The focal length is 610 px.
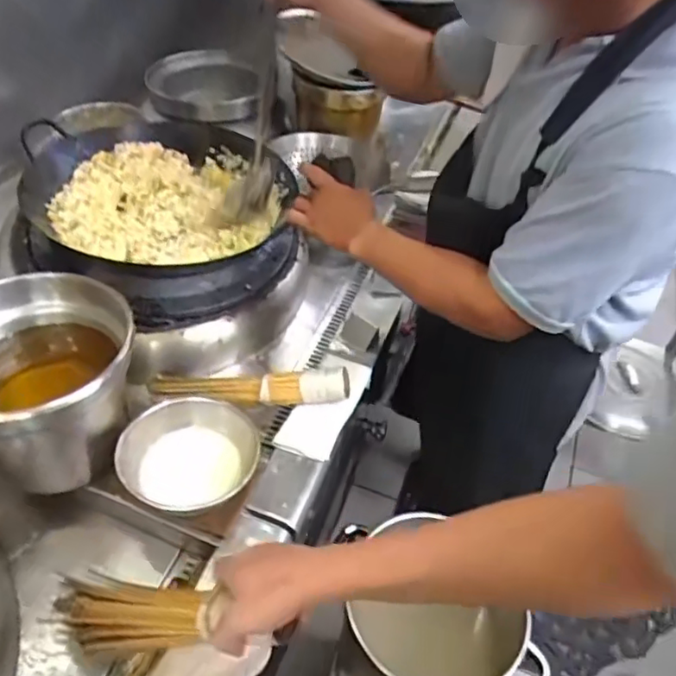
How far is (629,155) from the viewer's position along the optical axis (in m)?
0.56

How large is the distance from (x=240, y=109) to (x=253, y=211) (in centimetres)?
41.9

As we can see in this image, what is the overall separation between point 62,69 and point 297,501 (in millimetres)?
1151

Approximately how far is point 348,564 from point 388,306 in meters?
0.59

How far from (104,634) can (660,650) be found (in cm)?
53.3

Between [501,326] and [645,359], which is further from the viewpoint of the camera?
[645,359]

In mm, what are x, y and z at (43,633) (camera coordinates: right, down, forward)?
(-338, 339, 691)

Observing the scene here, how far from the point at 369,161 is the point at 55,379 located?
81.6cm

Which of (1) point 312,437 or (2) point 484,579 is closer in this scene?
(2) point 484,579

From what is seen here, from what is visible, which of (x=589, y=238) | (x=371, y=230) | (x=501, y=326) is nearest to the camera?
(x=589, y=238)

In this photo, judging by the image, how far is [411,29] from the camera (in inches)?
32.79

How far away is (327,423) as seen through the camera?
86.6 centimetres

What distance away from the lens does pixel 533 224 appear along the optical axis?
650 millimetres

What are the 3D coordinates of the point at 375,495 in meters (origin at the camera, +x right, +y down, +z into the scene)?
(0.096, 0.414, 1.630)

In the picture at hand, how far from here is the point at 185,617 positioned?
22.66 inches

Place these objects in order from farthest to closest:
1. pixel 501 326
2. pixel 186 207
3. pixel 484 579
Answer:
1. pixel 186 207
2. pixel 501 326
3. pixel 484 579

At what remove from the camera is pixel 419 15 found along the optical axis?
1477 mm

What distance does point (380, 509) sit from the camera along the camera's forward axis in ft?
5.34

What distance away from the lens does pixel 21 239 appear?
96.4cm

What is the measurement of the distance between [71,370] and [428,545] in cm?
56.4

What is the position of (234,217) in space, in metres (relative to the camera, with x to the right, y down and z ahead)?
(-0.171, -0.199, 0.996)

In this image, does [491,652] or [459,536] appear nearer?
[459,536]

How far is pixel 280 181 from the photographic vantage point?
106.3 centimetres
